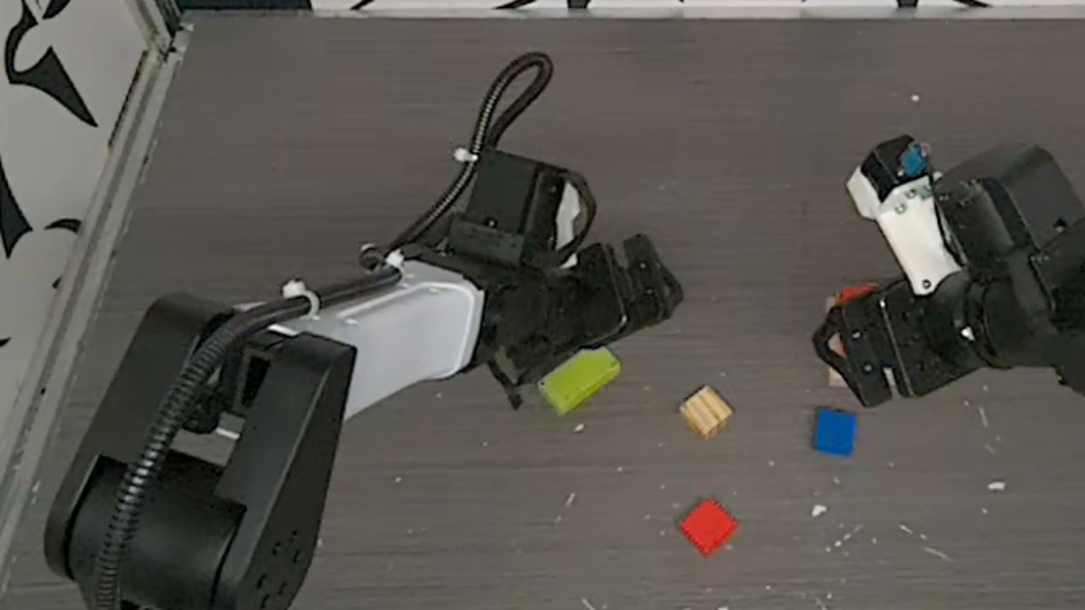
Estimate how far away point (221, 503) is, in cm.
49.3
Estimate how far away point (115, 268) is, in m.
1.103
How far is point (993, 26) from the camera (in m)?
1.268
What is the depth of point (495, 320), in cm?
73.4
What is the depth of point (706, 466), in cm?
93.5
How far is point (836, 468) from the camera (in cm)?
93.3
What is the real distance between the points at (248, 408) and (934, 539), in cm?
56.0
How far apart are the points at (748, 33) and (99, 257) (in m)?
0.643
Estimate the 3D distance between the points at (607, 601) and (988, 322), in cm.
37.3
